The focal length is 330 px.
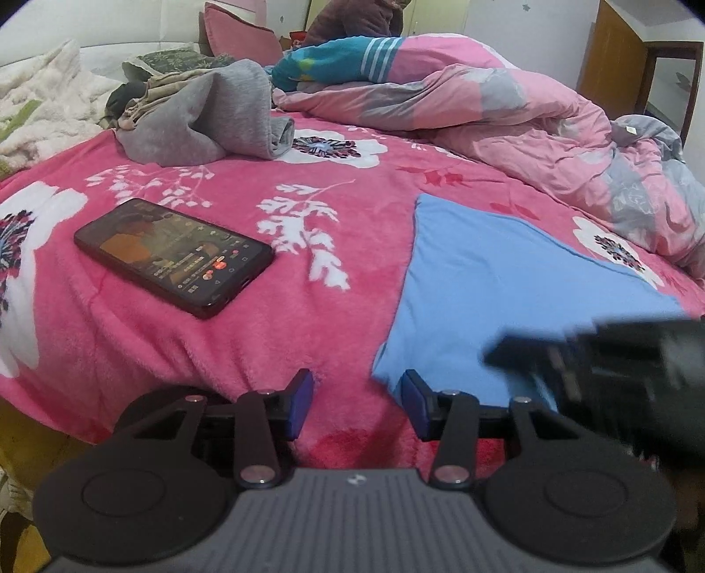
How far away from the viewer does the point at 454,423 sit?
0.272ft

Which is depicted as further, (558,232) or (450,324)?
(558,232)

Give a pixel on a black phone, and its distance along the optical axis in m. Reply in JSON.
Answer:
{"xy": [172, 256], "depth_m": 0.192}

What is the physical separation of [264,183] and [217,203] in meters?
0.07

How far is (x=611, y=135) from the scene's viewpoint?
70.3 cm

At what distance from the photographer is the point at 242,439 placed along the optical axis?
7.4 cm

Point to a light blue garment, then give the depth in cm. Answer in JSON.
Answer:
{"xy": [507, 282], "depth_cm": 25.2}

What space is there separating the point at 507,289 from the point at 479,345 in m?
0.08

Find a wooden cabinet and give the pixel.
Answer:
(617,49)

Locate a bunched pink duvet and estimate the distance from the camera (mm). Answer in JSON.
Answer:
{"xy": [529, 119], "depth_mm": 673}

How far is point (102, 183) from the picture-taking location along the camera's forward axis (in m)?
0.26

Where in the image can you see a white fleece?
[44,102]

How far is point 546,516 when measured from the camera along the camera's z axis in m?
0.04

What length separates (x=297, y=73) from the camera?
0.77m

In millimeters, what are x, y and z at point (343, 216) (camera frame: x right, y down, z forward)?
(-10, -77, 288)

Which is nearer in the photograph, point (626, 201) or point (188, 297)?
point (188, 297)

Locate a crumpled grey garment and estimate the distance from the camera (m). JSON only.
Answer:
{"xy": [212, 119], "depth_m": 0.352}

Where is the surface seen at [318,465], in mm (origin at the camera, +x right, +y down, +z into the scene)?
(-16, 74, 135)

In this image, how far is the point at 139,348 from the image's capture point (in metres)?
0.15

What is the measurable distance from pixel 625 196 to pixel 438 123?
505 millimetres

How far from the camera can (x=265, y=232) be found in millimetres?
243
